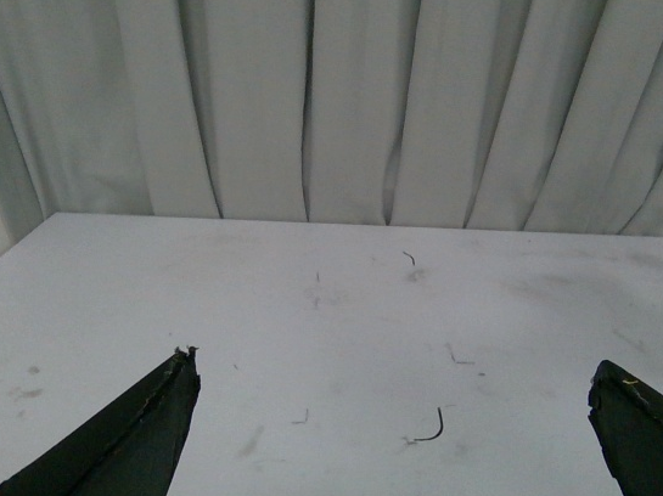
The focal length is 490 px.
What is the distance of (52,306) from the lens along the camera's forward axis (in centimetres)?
53.3

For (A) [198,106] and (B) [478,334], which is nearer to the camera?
(B) [478,334]

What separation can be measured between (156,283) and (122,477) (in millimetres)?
527

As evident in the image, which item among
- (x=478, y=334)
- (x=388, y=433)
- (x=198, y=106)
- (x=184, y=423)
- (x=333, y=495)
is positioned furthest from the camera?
(x=198, y=106)

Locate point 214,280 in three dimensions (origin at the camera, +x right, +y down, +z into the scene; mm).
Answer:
(-138, 38, 578)

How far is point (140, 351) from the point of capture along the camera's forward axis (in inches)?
18.64

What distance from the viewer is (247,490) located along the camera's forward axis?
347 millimetres

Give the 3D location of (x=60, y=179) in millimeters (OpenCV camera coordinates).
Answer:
(-379, -96, 685)

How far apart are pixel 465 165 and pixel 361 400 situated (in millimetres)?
351

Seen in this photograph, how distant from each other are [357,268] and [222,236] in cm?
19.6

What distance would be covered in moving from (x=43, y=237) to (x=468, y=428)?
588mm

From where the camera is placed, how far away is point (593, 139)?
0.589 metres

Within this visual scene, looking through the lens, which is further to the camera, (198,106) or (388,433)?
(198,106)

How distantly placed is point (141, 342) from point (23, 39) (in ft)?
1.255

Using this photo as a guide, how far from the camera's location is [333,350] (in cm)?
47.9

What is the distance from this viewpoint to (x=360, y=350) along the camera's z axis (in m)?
0.480

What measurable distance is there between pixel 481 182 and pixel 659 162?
23.3 cm

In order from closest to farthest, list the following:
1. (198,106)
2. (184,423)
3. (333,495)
(184,423) → (333,495) → (198,106)

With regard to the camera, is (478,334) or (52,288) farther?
(52,288)

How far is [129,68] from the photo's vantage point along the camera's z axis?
0.569 m

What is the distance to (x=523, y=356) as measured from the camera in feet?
1.563

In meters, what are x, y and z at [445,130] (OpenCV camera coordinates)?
(0.142, -0.146, 0.600)

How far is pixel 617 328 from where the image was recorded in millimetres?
517
